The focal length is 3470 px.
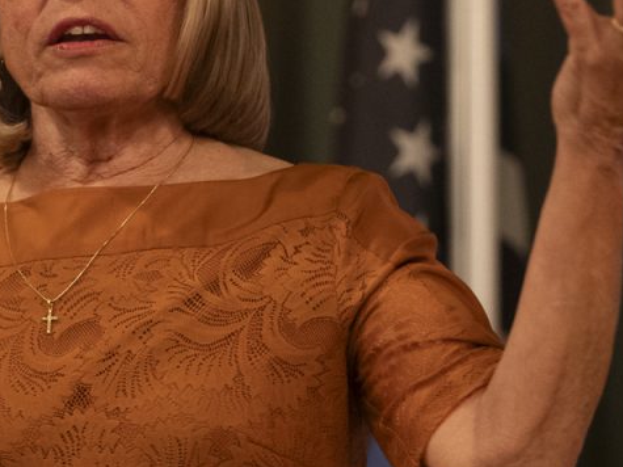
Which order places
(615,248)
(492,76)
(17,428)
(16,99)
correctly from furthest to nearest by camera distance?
(492,76), (16,99), (17,428), (615,248)

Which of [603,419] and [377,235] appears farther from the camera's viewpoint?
[603,419]

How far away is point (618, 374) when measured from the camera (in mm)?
5671

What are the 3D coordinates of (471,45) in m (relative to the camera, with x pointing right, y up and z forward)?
(0.24, 0.29, 5.31)

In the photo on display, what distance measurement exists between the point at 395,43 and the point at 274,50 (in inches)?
28.9

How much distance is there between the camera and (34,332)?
3.76m

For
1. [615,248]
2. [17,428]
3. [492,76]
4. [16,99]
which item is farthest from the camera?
[492,76]

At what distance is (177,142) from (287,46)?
2030 millimetres

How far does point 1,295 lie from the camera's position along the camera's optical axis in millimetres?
3857

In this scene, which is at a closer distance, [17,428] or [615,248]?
[615,248]

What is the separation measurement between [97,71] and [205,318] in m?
0.39

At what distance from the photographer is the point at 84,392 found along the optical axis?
143 inches

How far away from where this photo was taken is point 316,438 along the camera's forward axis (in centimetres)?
364

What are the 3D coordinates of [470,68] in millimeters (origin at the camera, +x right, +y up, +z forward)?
(242, 251, 5308)

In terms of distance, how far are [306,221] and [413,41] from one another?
1670 mm

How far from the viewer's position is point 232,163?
409 centimetres

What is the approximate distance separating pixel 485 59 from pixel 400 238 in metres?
1.56

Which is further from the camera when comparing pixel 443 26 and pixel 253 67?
pixel 443 26

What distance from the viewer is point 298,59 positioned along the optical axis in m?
6.16

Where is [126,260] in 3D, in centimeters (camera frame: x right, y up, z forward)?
(-20, -3, 384)

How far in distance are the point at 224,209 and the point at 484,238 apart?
1.39 m

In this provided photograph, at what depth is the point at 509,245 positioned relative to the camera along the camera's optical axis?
5661mm

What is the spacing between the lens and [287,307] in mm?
3679
